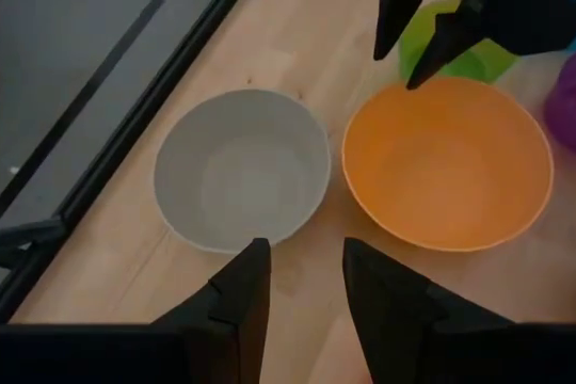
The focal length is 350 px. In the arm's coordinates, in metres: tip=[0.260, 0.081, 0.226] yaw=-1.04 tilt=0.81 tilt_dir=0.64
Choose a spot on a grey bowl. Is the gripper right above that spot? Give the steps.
Grey bowl: pixel (241, 172)
Spot straight below the gripper: (321, 327)
Gap right in the image ≈ -0.078 m
Gap up in the image ≈ 0.160 m
Image right, in the arm's axes = (cos(yaw), sin(yaw)) = (cos(-1.04), sin(-1.04)) = (0.506, -0.862)
Image up, in the arm's axes = (-sin(yaw), cos(yaw)) = (0.862, 0.506)
Move = gap right · image right + gap up · image up = -0.078 · (0.506, -0.862) + 0.160 · (0.862, 0.506) = (0.098, 0.148) m
New position = tip + move = (0.260, 0.081) + (0.098, 0.148) = (0.358, 0.229) m
Distance to move = √(0.098² + 0.148²) = 0.178 m
Lined up (within 0.02 m)? 0.178 ≥ 0.02, so no
